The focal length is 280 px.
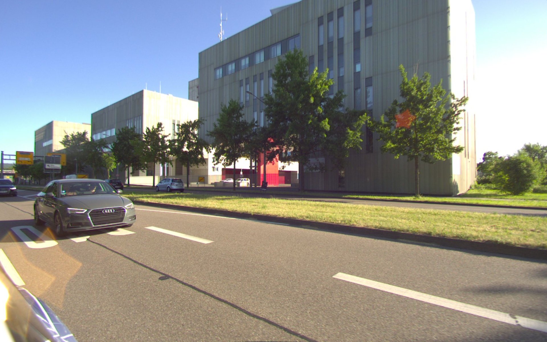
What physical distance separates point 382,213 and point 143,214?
348 inches

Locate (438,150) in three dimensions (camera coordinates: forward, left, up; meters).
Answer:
(19.50, -11.60, 1.28)

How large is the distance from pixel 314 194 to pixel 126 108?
60.8m

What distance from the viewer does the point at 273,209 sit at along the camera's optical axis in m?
10.3

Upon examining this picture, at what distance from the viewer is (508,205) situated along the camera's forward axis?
1609cm

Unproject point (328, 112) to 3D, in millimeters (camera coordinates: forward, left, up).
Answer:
(24545, -5146, 4831)

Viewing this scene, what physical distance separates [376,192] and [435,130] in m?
10.8

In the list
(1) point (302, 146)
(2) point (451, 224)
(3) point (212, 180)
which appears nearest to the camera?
(2) point (451, 224)

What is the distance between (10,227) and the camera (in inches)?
340

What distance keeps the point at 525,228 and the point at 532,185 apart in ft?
83.0

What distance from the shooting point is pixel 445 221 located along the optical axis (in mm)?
7599

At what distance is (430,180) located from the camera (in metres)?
25.7

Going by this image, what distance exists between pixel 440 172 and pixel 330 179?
11.0 meters

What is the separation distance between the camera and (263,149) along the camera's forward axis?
28968mm

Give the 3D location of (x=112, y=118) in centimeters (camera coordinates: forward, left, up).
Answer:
(7774, 4302, 1353)

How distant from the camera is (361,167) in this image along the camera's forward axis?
3011 cm

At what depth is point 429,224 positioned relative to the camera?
7.17 metres

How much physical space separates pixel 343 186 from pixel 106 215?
27.0m

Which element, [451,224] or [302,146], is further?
[302,146]

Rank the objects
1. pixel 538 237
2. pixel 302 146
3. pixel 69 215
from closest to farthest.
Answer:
pixel 538 237 < pixel 69 215 < pixel 302 146

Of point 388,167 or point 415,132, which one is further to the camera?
point 388,167

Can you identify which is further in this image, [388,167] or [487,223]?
[388,167]

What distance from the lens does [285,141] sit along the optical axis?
91.5 feet
